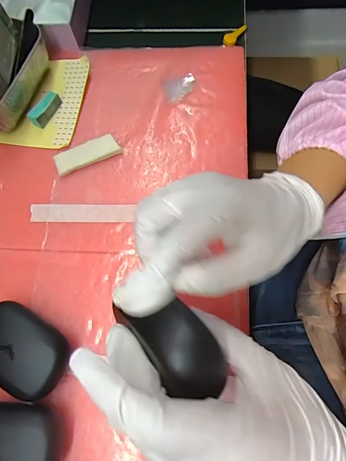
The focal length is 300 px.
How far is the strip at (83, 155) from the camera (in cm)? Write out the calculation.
Edges: (55, 167), (117, 142)
Physical size ≈ 7.1 cm
Apparent size = √((117 − 55)² + (167 − 142)²) = 67 px
Depth = focal length × physical size / apparent size = 300 × 7.1 / 67 = 31.8 cm
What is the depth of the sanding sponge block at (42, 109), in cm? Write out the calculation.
Edges: (58, 94), (32, 123)
Physical size ≈ 4.3 cm
Apparent size = √((58 − 32)² + (123 − 94)²) = 39 px
Depth = focal length × physical size / apparent size = 300 × 4.3 / 39 = 33.1 cm
